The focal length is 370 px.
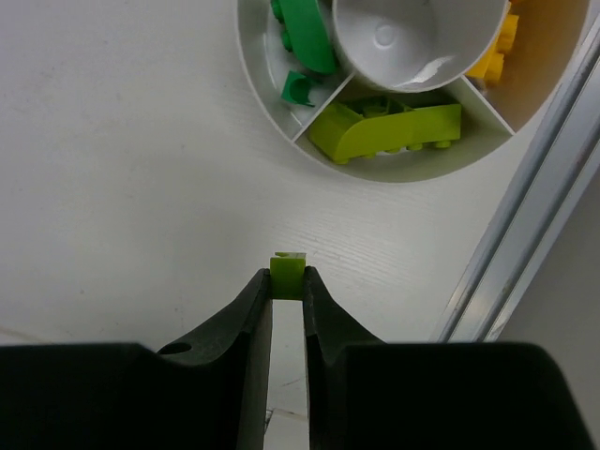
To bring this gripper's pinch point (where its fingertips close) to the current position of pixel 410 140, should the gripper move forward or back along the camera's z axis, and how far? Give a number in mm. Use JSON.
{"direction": "forward", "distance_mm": 50}

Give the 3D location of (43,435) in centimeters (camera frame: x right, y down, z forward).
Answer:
(-2.1, 1.7, 2.9)

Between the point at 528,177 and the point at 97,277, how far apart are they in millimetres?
372

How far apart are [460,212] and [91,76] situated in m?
0.291

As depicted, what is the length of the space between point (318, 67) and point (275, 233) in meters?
0.140

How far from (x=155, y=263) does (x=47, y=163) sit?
4.56 inches

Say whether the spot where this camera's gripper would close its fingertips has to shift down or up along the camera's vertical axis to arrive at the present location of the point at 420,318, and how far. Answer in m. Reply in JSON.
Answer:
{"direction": "down", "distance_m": 0.059}

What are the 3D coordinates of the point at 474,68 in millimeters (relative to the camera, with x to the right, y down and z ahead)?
(79, -73, 169)

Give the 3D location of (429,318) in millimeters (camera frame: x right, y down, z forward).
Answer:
(110, 78, 317)

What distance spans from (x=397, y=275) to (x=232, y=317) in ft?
0.763

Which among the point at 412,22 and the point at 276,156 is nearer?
the point at 412,22

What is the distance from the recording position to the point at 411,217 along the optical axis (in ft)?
0.938

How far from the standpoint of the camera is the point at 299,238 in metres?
0.299

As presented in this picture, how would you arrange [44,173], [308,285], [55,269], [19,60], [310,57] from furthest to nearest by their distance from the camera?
[55,269] > [44,173] > [19,60] > [310,57] > [308,285]

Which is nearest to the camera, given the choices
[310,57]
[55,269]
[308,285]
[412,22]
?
[308,285]

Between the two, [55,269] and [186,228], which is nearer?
[186,228]

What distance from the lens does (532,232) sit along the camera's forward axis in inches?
11.79

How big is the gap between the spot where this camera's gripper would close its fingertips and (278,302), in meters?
0.180

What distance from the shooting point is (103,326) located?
34.7 cm

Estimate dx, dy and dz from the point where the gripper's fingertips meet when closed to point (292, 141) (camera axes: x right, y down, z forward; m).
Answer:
(0.000, -0.061, 0.029)

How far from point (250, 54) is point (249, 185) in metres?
0.123

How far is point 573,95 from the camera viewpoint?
265 millimetres

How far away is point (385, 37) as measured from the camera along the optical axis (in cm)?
22.2

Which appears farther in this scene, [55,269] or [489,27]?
[55,269]

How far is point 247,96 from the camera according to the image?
26.3 cm

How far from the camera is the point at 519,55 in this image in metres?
0.193

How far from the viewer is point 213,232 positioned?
0.994ft
